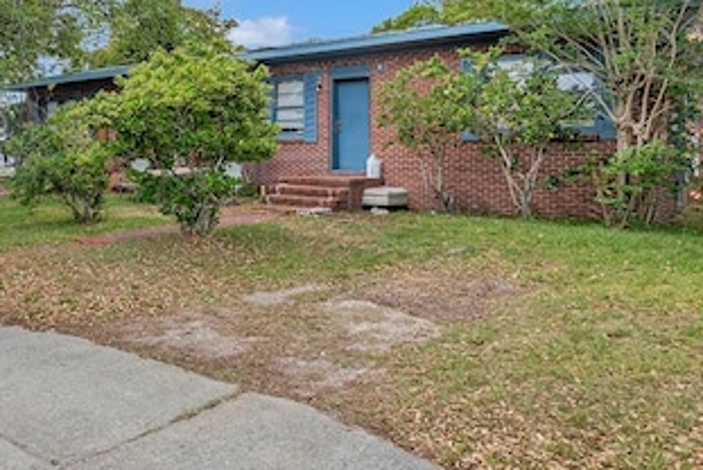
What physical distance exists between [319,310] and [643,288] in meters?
2.82

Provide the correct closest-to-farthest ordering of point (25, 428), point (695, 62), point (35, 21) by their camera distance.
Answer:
point (25, 428)
point (695, 62)
point (35, 21)

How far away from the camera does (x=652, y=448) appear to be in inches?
138

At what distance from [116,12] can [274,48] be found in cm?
536

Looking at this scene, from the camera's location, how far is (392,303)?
19.7 feet

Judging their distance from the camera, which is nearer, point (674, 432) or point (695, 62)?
point (674, 432)

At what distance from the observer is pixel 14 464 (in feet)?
9.86

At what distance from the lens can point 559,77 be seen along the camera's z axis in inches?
412

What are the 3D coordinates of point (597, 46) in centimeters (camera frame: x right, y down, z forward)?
(331, -265, 1021)

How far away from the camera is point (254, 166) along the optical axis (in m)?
13.7

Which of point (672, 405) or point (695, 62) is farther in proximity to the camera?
point (695, 62)

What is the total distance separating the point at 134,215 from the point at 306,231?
3.26 meters

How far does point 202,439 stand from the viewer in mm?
3378

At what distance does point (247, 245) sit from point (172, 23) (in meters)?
14.4

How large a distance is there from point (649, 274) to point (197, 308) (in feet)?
13.8

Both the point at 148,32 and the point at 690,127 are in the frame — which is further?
the point at 148,32

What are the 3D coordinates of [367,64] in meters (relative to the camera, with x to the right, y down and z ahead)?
(0.23, -3.03, 12.30)

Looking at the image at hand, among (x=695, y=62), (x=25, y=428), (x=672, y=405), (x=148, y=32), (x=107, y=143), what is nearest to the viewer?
(x=25, y=428)

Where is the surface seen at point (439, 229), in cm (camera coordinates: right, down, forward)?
(109, -11, 968)

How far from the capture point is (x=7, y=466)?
2982 mm

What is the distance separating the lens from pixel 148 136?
300 inches

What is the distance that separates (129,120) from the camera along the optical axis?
746 cm

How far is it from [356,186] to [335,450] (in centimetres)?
844
